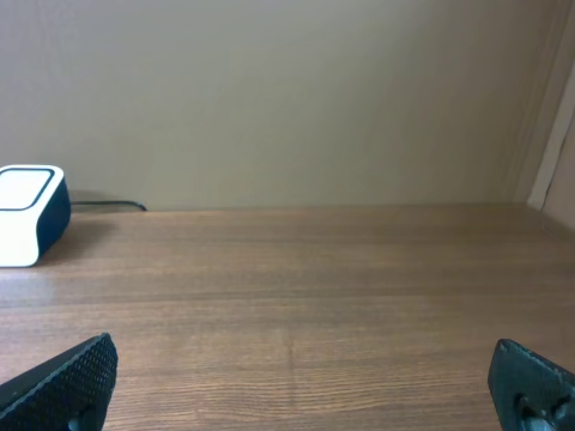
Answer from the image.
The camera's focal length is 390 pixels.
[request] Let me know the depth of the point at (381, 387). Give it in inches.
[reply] 12.7 inches.
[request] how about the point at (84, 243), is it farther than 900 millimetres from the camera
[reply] No.
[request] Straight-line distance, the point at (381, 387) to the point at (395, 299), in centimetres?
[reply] 13.0 centimetres.
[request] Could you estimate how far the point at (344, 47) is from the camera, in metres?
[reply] 0.563 metres.
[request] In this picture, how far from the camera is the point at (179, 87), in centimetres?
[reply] 56.2 centimetres.
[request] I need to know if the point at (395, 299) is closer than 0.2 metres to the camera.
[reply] No.
